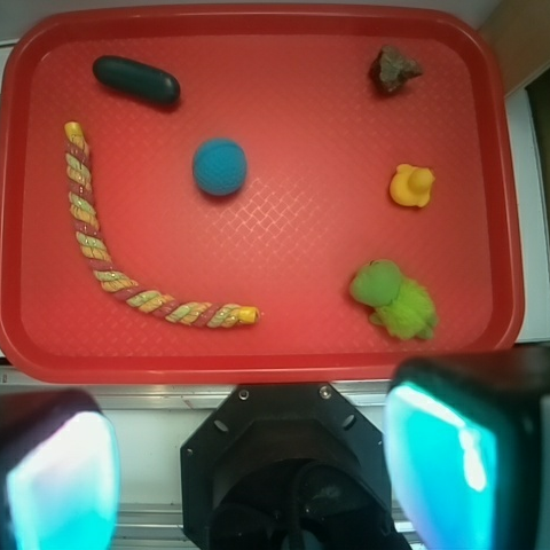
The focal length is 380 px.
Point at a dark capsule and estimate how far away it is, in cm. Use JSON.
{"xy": [136, 81], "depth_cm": 26.6}
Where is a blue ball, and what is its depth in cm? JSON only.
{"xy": [220, 166], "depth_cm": 25.4}
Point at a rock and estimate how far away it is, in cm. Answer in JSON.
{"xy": [394, 70], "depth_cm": 26.4}
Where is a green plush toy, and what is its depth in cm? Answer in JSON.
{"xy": [394, 297], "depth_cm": 25.7}
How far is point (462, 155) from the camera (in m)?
0.28
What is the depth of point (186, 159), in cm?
27.7
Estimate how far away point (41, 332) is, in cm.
26.4
